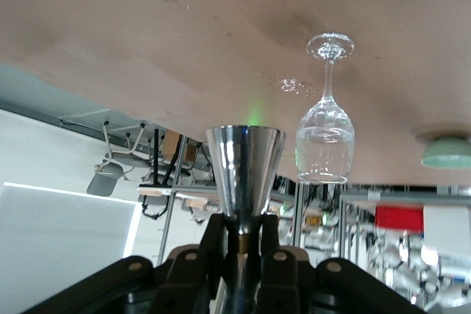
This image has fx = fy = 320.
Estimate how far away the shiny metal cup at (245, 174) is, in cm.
14.4
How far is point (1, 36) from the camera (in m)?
0.542
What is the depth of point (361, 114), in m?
0.701
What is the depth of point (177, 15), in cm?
43.3
